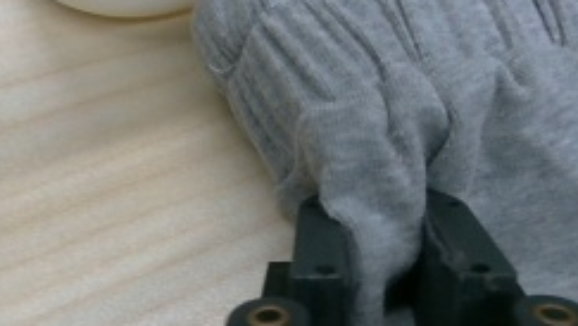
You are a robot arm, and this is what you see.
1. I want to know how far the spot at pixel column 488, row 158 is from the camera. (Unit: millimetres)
approx. 98 mm
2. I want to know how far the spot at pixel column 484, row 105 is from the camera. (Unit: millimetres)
approx. 96 mm
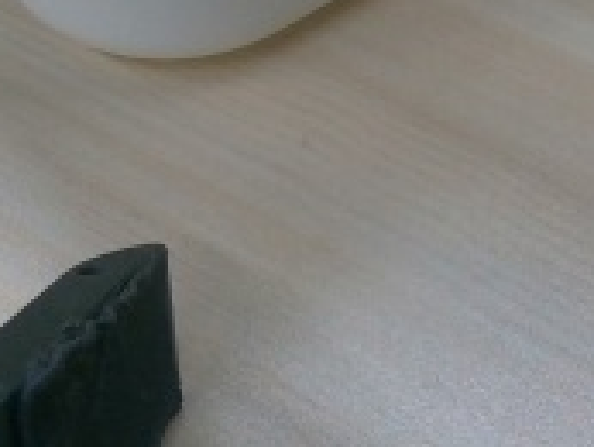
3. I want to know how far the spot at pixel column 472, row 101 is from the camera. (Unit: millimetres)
approx. 127 mm
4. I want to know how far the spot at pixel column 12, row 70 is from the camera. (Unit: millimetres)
approx. 141 mm
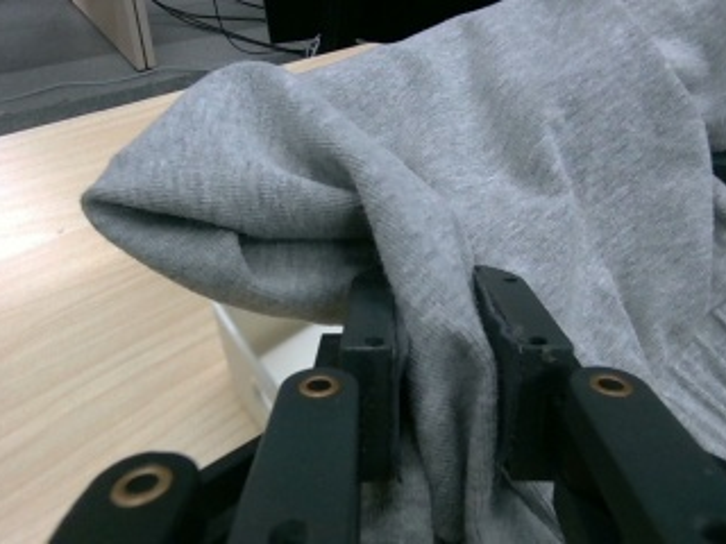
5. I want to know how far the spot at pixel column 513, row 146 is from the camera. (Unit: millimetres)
approx. 114 mm
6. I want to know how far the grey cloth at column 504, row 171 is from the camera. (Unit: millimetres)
approx. 113 mm
